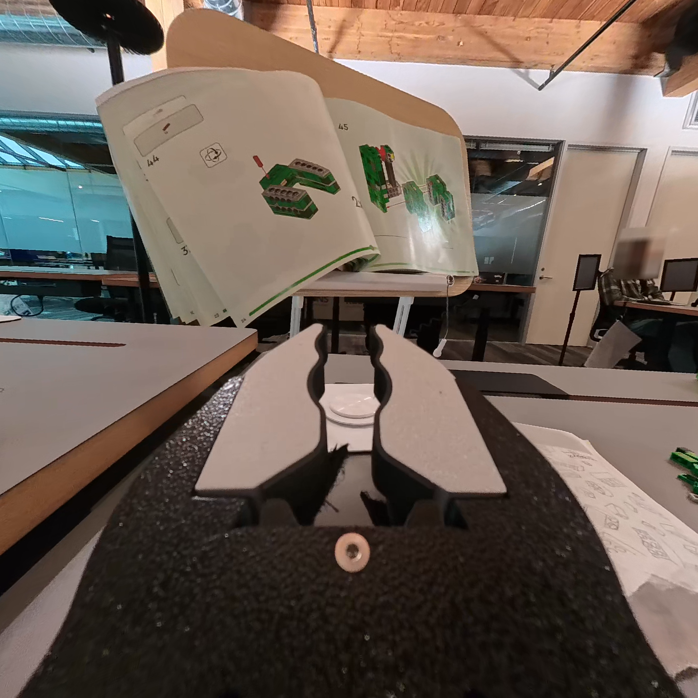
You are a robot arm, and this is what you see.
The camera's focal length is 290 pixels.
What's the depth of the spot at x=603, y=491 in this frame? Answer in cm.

Somewhere near 21.7 cm.

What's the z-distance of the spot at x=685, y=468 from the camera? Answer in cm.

Roughly 29.2 cm.

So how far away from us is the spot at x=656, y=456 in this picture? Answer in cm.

Looks like 30.8 cm.

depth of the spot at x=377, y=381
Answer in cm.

It's roughly 10.6 cm from the lens.

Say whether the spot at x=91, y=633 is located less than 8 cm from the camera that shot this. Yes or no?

yes

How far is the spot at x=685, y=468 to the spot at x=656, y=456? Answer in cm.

Best guess: 2.1 cm.

